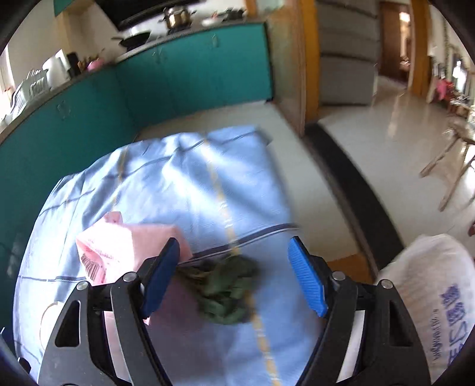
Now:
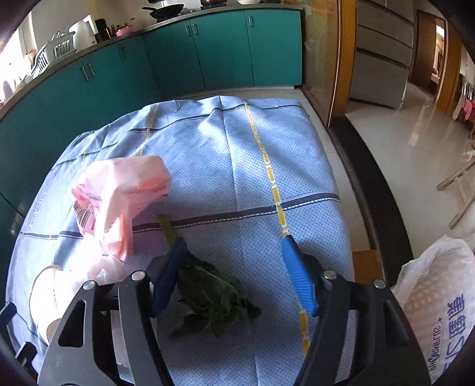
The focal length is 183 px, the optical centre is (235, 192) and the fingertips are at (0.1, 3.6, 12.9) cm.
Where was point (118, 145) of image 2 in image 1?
[95, 193]
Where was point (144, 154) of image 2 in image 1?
[117, 202]
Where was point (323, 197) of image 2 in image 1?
[275, 229]
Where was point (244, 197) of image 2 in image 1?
[202, 238]
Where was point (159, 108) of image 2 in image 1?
[127, 152]
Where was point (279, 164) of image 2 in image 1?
[234, 202]
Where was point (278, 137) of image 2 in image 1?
[233, 173]
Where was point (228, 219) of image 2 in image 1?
[189, 260]
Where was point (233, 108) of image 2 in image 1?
[193, 147]
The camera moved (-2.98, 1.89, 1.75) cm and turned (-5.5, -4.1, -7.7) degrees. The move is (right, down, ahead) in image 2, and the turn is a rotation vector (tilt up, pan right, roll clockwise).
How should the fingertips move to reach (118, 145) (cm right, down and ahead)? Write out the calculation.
Match in image 1: (95, 193)
Lens distortion: too large to triangulate
Depth by eye ≈ 22.0 cm
Right of the camera ≈ -17.0 cm
Down from the camera ≈ -6.8 cm
Offset = (right, down, depth) − fingertips = (-17.0, -6.8, 22.0) − (0.1, 3.6, 12.9) = (-17.1, -10.4, 9.1) cm
Between the fingers? no
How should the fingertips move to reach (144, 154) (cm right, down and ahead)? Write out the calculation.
Match in image 1: (117, 202)
Lens distortion: too large to triangulate
Depth by eye ≈ 21.2 cm
Right of the camera ≈ -11.8 cm
Down from the camera ≈ -4.9 cm
Offset = (right, down, depth) − fingertips = (-11.8, -4.9, 21.2) − (0.1, 3.6, 12.9) = (-11.9, -8.5, 8.3) cm
Between the fingers? no
